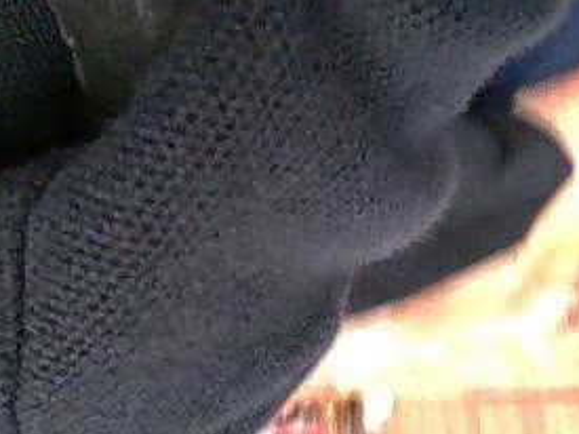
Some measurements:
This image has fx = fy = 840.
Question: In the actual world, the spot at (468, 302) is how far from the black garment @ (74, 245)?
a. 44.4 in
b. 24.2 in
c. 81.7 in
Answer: b

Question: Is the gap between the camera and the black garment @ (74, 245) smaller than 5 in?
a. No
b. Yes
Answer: b

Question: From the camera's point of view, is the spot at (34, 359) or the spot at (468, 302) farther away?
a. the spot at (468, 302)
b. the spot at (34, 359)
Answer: a

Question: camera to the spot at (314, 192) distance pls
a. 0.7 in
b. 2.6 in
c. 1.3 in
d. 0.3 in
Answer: b

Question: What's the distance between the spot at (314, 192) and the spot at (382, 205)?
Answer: 0.3 in.

